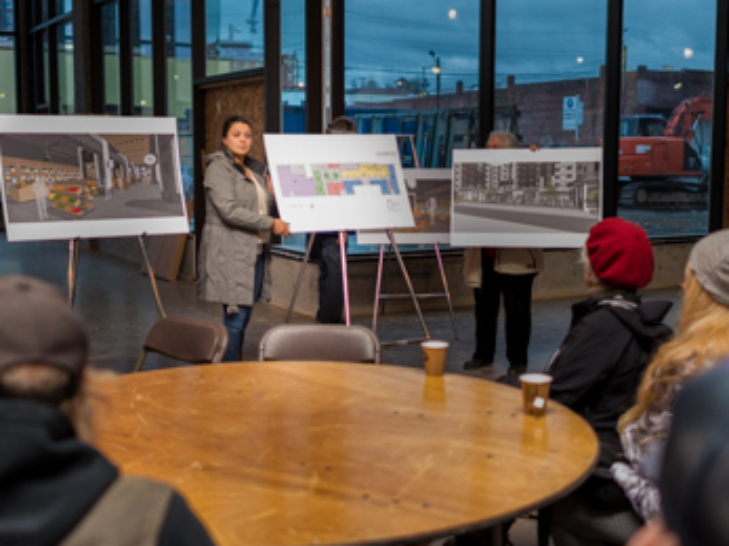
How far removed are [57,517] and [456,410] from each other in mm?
1793

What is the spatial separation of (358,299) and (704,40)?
4.75m

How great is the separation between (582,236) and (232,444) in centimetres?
480

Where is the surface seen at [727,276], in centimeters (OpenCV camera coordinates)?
(90, 1, 247)

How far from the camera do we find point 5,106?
18.2 metres

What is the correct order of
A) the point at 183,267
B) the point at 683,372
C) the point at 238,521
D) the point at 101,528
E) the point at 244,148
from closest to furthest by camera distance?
the point at 101,528
the point at 238,521
the point at 683,372
the point at 244,148
the point at 183,267

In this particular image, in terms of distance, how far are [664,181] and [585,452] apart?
8.20 m

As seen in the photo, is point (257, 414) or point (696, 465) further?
point (257, 414)

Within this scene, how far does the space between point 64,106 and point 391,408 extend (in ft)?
46.8

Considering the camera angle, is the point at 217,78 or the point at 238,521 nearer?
the point at 238,521

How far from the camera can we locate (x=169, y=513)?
1.21 metres

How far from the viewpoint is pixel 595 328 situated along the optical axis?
2.80 m

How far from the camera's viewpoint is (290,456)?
7.86 feet

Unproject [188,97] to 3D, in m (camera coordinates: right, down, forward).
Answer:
(-1.97, -1.96, 11.26)

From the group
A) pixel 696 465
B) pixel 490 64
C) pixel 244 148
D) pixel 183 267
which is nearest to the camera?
pixel 696 465

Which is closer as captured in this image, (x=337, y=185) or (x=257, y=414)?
(x=257, y=414)

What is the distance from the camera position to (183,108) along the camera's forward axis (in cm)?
1141

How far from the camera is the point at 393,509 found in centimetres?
204

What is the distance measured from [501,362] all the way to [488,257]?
707 mm

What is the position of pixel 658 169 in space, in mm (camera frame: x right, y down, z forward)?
(2945, -1040, 10035)

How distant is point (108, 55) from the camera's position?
44.6 ft

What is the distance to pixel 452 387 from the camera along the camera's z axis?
122 inches

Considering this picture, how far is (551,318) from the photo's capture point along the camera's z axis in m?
8.38
